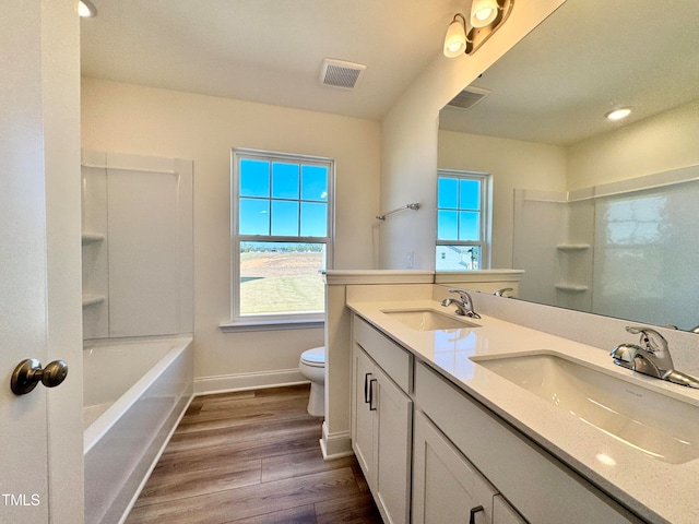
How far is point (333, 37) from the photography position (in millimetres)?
1602

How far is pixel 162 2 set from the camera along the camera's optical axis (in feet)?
4.57

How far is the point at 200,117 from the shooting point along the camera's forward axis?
2.17 meters

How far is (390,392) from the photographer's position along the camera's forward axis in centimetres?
101

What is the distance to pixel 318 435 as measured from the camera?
1718mm

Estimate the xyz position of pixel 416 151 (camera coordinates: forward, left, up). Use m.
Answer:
(1.96, -0.48, 0.80)

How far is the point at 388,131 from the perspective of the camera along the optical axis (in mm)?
2420

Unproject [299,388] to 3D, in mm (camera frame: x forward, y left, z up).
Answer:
(2334, 426, -1081)

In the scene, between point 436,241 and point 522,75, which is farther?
point 436,241

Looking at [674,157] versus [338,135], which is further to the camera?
[338,135]

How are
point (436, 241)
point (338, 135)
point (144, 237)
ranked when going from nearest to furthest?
point (436, 241)
point (144, 237)
point (338, 135)

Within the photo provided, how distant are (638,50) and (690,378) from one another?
93 centimetres

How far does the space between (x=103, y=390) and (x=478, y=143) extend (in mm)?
2872

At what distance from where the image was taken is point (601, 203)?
2.94ft

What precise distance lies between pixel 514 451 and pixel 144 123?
2.81 meters

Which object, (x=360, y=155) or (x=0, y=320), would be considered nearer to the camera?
(x=0, y=320)

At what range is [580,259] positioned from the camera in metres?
0.96

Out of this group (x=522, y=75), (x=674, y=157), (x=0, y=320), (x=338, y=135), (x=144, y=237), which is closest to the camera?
(x=0, y=320)

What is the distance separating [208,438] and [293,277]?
1.29 metres

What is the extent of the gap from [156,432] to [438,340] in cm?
165

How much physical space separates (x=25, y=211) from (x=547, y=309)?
5.03ft

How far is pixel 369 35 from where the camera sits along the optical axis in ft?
5.19

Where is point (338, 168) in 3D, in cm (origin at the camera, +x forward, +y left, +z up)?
(249, 10, 85)
